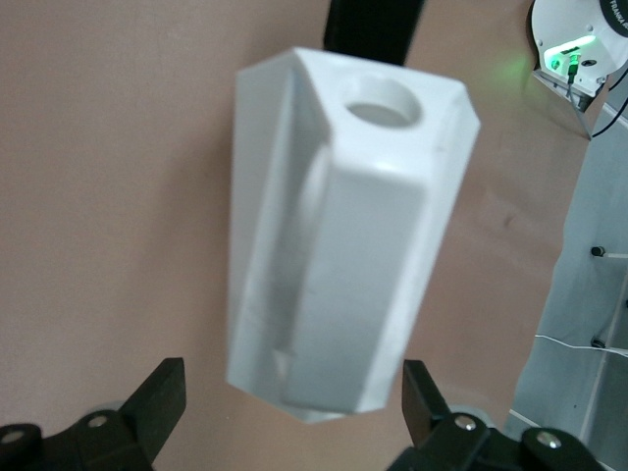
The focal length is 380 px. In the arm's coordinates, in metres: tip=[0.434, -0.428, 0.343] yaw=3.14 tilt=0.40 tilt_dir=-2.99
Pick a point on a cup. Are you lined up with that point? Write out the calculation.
Cup: pixel (339, 245)
Where the gripper would land: (269, 357)
Offset right in the picture ~ 0.018 m
Offset up in the picture ~ 0.059 m
Picture right, in the arm's axes = (cos(yaw), sin(yaw)) = (cos(3.14), sin(3.14)) = (-1.000, 0.002)
Picture up, in the arm's axes = (-sin(yaw), cos(yaw)) = (-0.002, -1.000)
Move = offset right * picture right + offset up * picture up = 0.018 * (-1.000, 0.002) + 0.059 * (-0.002, -1.000) = (-0.018, -0.059) m
Goal = tip + move = (0.434, -0.428) + (-0.018, -0.059) = (0.416, -0.487) m
Length of the move = sqrt((-0.018)**2 + (-0.059)**2) = 0.062 m
Lined up (within 0.02 m)? 0.062 >= 0.02, so no
